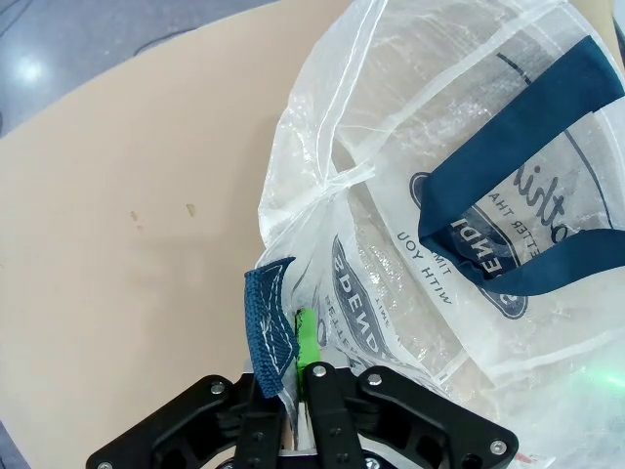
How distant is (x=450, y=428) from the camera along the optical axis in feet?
0.259

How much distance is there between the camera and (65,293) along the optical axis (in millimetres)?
304

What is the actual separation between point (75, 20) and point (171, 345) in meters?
1.637

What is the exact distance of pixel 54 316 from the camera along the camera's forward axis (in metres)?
0.300

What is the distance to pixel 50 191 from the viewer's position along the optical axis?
0.305m

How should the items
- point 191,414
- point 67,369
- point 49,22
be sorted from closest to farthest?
point 191,414 < point 67,369 < point 49,22

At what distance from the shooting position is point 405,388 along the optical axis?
0.096m

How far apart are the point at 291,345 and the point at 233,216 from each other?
232mm

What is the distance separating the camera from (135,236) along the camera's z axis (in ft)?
1.043

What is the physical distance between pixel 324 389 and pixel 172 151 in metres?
0.299

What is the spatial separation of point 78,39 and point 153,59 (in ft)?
4.364

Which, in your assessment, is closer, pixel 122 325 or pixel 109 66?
pixel 122 325

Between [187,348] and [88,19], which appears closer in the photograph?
[187,348]

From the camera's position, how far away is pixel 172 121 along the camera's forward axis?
0.327m

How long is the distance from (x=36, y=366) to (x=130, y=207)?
21.9cm

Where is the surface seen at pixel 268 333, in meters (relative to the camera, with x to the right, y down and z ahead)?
(-0.014, 0.030, 0.109)

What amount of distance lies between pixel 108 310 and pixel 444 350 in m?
0.328

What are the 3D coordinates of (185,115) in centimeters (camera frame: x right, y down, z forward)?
(-12.9, -12.5, 32.9)

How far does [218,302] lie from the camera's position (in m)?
0.327

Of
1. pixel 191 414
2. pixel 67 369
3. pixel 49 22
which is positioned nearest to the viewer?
pixel 191 414

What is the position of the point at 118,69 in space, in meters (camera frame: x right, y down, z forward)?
(-0.214, -0.187, 0.319)

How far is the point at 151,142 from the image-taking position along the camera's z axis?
12.73 inches

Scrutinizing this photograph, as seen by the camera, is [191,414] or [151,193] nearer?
[191,414]
